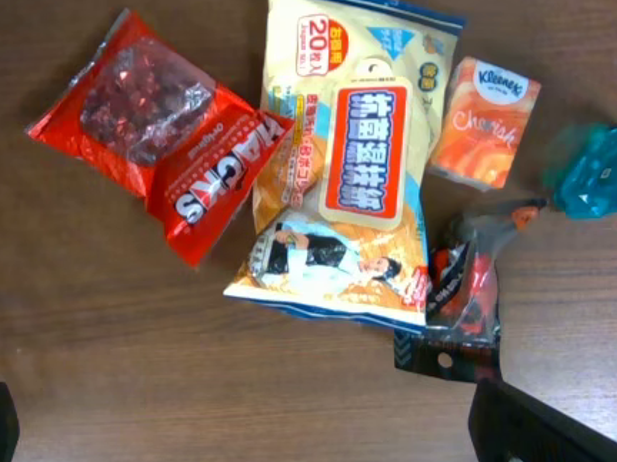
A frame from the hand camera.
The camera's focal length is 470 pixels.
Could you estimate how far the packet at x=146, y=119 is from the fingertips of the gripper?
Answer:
9.6 in
